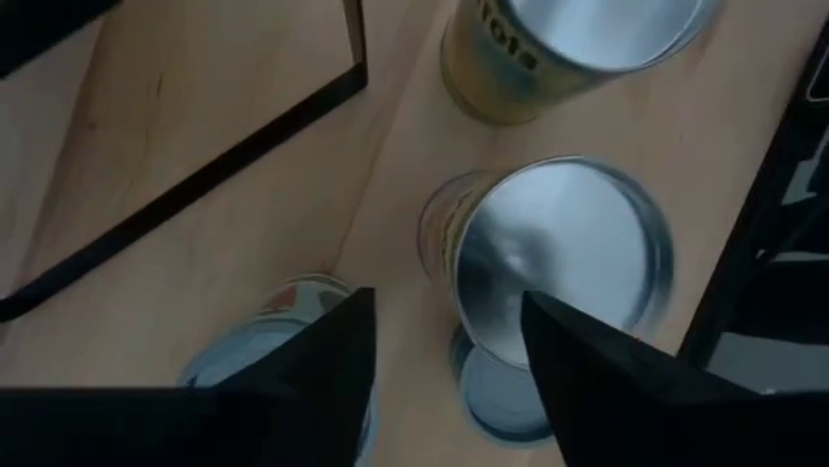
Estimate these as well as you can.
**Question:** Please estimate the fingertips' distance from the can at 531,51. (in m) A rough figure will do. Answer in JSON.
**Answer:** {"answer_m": 0.08}

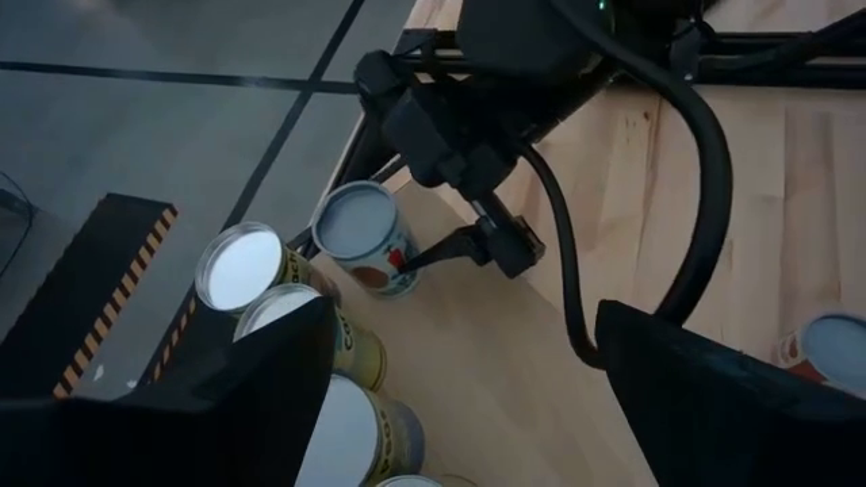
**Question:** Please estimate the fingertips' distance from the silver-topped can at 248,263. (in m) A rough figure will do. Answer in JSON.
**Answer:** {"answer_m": 0.23}

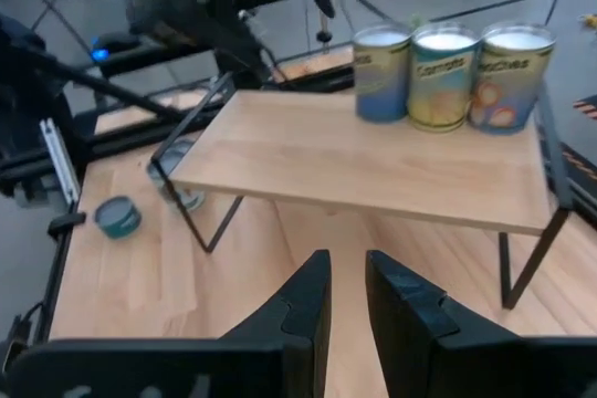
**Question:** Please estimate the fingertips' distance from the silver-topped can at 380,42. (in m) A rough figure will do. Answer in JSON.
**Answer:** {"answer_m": 0.33}

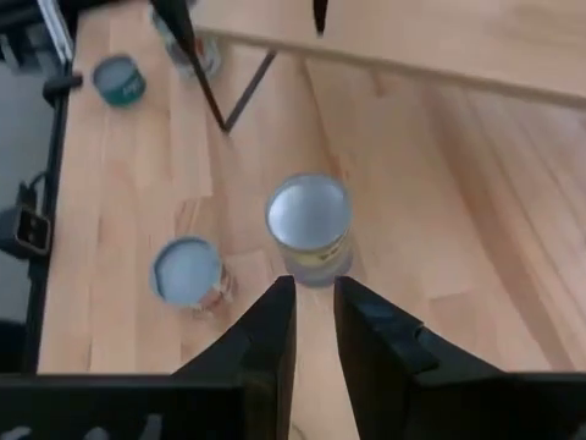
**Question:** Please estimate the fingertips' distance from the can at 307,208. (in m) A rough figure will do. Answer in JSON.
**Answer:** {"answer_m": 0.20}

